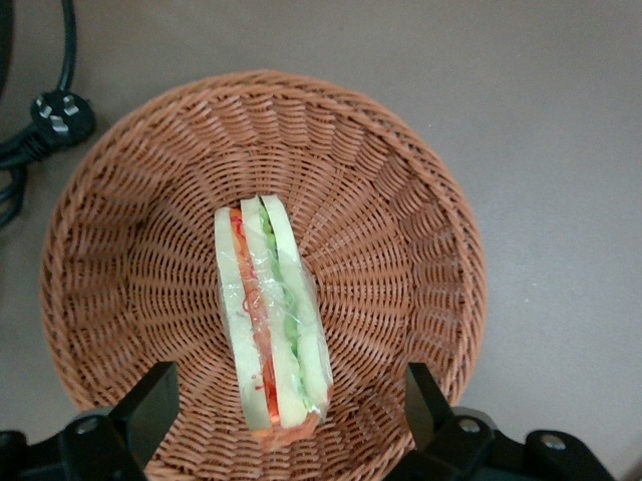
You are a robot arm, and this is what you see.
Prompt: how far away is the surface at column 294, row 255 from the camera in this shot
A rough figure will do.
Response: 24 cm

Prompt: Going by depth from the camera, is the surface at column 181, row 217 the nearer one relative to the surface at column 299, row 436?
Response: Nope

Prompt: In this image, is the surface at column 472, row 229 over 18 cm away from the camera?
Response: Yep

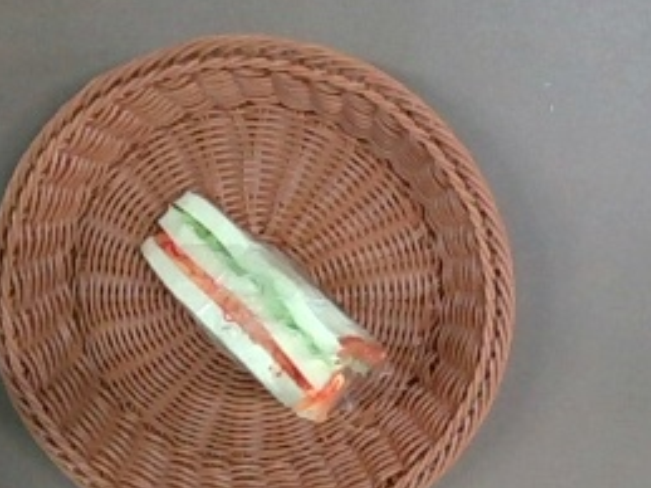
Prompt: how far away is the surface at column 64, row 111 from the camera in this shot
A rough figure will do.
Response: 52 cm

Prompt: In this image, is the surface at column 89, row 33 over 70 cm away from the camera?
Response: Nope

